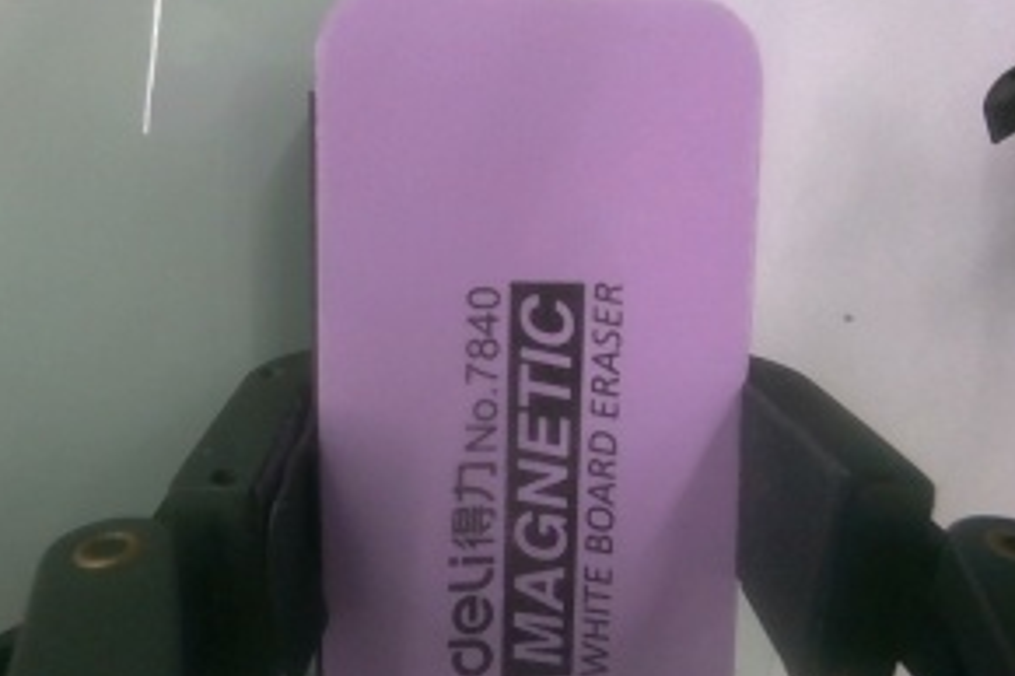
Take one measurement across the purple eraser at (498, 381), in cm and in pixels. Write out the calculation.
True span ≈ 4.7 cm
Edge pixels: (320, 381), (740, 381)
Span in the image = 740 - 320 = 420 px
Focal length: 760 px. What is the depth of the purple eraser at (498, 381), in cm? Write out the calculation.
Depth = focal length · true span / span in the image = 760 · 4.7 / 420 = 8.5 cm
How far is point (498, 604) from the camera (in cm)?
8.5
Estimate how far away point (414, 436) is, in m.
0.081
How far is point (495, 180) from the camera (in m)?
0.079
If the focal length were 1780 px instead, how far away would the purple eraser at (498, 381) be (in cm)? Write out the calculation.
Depth = focal length · true span / span in the image = 1780 · 4.7 / 420 = 19.9 cm
